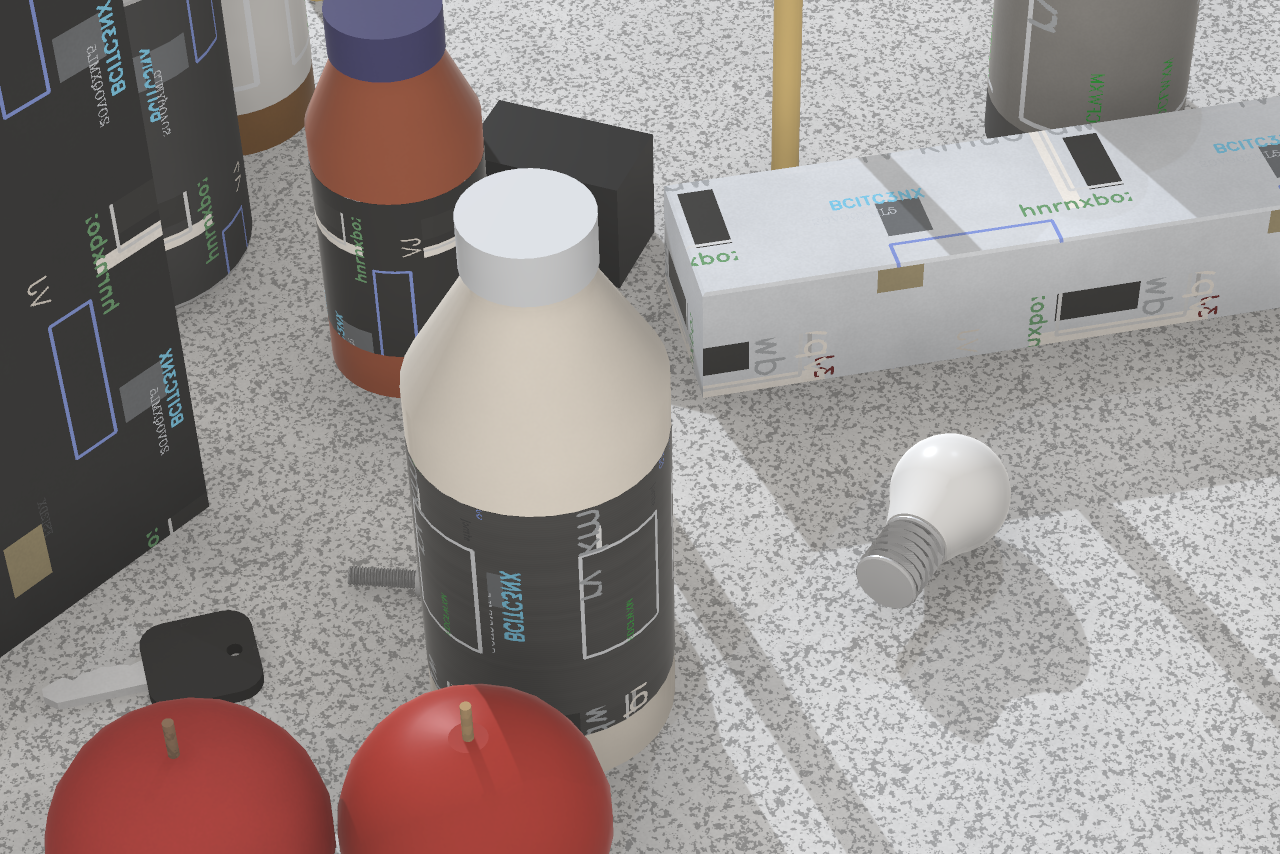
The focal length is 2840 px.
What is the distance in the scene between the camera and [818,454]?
0.749 m

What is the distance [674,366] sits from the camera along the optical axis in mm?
775

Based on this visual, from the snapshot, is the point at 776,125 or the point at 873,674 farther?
the point at 776,125

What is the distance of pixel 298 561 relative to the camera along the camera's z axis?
28.50 inches

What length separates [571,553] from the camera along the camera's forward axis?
61.8cm

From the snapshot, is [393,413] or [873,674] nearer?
[873,674]

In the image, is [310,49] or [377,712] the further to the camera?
[310,49]

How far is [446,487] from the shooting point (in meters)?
0.613

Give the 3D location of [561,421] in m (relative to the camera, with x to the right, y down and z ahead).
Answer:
(-0.016, -0.001, 0.598)

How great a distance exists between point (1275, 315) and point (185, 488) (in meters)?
0.301

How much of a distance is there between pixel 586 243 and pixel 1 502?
0.175 meters

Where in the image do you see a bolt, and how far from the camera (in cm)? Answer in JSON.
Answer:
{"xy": [384, 577], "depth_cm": 71.2}

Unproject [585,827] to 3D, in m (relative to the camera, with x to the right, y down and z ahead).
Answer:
(-0.012, 0.086, 0.608)

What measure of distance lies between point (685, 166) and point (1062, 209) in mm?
128

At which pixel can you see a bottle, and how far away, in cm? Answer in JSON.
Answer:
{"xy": [388, 177], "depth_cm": 71.6}

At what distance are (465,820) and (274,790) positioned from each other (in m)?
0.042

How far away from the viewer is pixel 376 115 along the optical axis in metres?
0.710

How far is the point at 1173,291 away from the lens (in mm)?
775

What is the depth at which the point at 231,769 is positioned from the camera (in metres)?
0.601
